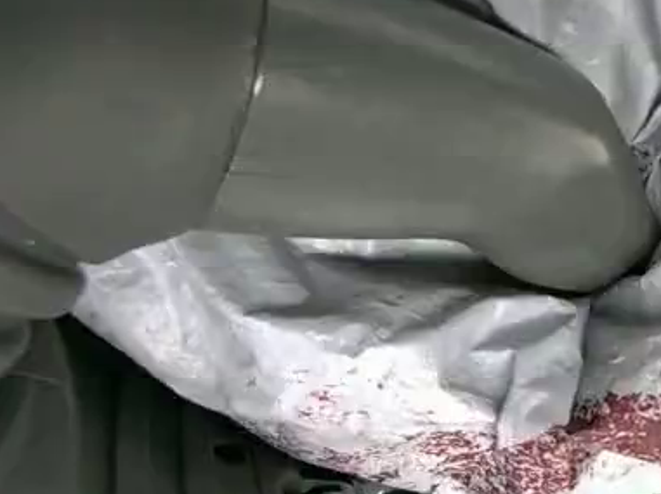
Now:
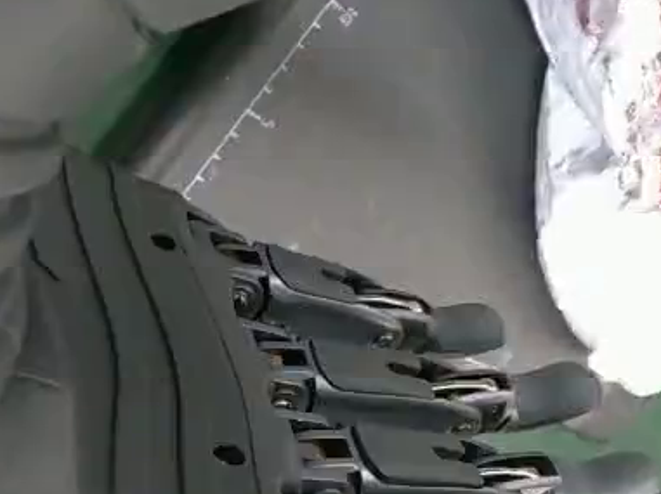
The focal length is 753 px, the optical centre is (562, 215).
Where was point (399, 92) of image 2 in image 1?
out of view
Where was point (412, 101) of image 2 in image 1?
out of view
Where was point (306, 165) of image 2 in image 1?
out of view
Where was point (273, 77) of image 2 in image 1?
out of view
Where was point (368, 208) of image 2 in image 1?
out of view
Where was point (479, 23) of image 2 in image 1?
out of view
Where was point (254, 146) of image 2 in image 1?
out of view
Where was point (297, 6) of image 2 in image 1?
out of view
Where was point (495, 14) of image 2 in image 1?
out of view
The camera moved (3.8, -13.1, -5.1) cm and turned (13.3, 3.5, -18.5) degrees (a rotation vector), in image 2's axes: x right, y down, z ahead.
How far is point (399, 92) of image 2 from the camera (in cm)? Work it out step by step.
Match in image 1: out of view, so can't triangulate
Estimated depth ≈ 31.3 cm
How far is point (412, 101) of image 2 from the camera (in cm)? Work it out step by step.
Match in image 1: out of view, so can't triangulate
Estimated depth ≈ 31.9 cm
